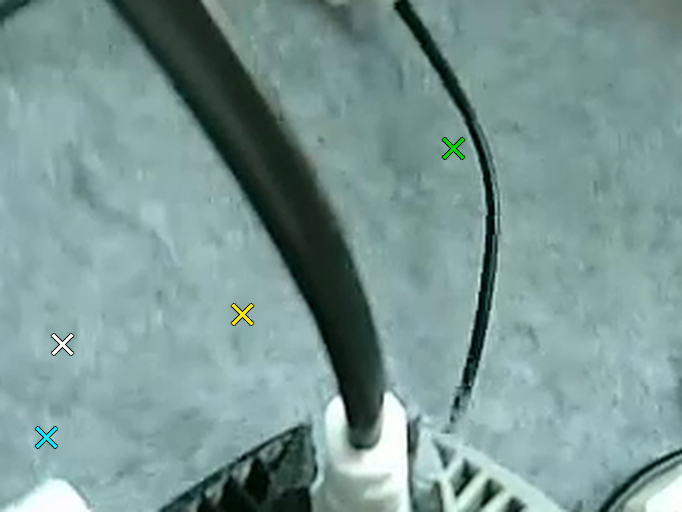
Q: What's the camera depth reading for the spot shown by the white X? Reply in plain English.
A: Close to 0.222 meters.
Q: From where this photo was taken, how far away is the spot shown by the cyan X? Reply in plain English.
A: 0.215 meters from the camera.
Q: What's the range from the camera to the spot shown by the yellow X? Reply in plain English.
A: I'd say 0.247 meters.
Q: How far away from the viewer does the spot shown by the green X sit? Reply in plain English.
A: That's 0.300 meters.
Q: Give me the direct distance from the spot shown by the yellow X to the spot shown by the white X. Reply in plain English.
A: It's about 0.043 meters.
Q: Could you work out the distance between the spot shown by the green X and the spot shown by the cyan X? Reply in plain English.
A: About 0.140 meters apart.
